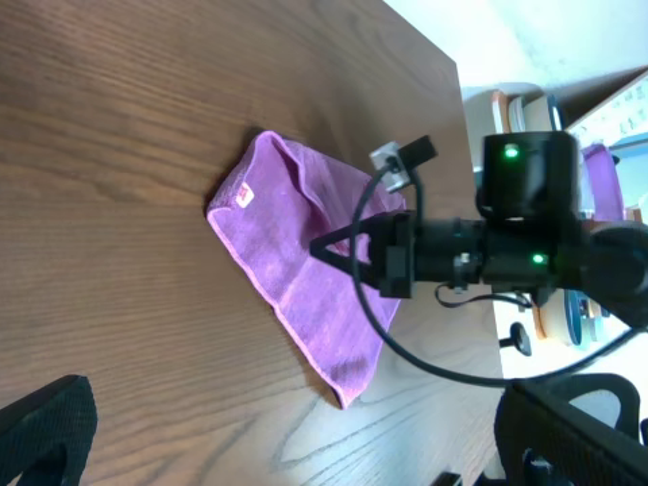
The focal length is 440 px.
(1) Is the gripper's fingertip position past the white tag seen at 243,196 after moving 10 cm forward?
a. No
b. Yes
Solution: a.
(2) Is the direct distance between the lilac cloth seen at 307,188 and the gripper's fingertips over 80 cm?
a. No
b. Yes
Solution: a.
(3) Seen in this image, does the gripper lie right or left of the white tag seen at 243,196?
a. right
b. left
Solution: a.
